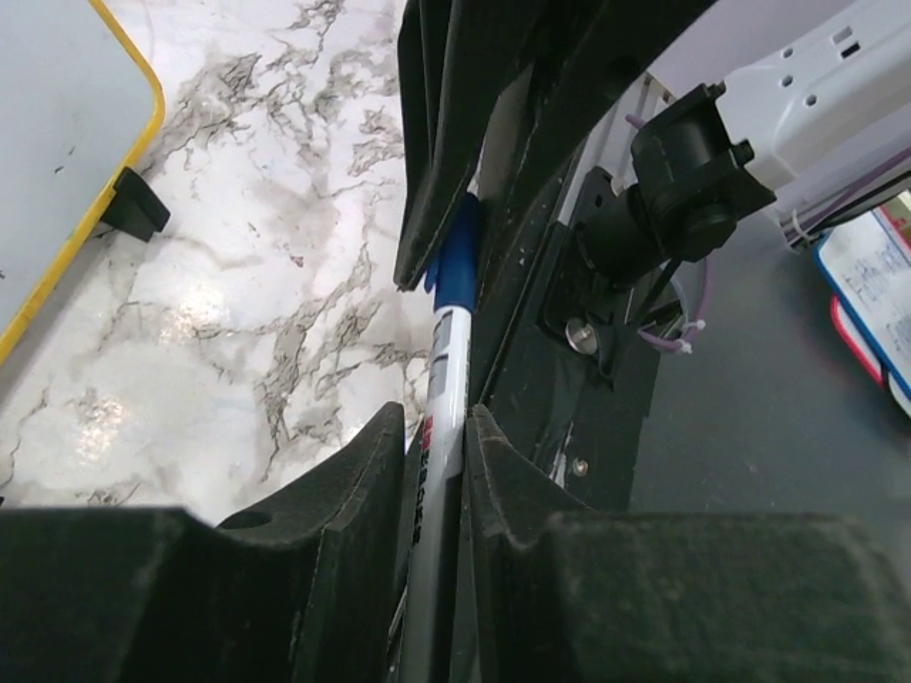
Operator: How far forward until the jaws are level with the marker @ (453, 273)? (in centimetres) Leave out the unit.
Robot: 3.1
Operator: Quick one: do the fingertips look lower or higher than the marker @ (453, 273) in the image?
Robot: Lower.
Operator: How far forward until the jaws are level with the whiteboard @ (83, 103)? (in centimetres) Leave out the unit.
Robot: 15.6
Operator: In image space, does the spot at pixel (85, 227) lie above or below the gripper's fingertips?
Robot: Above.
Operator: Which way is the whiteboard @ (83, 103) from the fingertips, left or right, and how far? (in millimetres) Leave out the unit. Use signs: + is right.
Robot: -159
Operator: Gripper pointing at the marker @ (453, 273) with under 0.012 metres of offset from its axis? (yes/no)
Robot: No.
